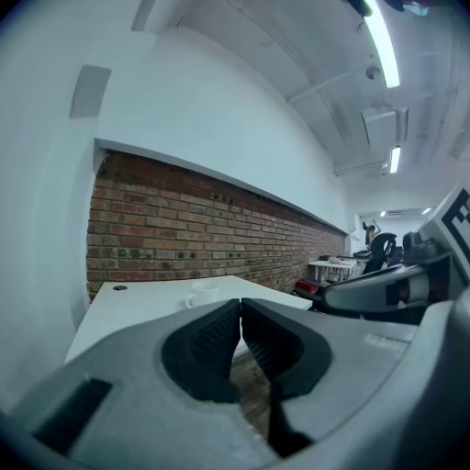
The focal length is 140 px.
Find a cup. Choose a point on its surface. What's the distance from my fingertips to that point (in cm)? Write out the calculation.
Where the fingertips would meet: at (243, 298), depth: about 11.0 cm
Cup: at (205, 291), depth: about 43.2 cm
Forward = object depth - fingertip depth = 43.2 - 11.0 = 32.2 cm
Right of the fingertips: about -10.4 cm
Down from the fingertips: about 13.2 cm
Straight-line distance = sqrt(forward^2 + right^2 + down^2) = sqrt(32.2^2 + (-10.4)^2 + 13.2^2) = 36.3 cm
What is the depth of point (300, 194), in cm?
142.9
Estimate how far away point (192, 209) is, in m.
0.841
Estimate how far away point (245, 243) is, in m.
1.104
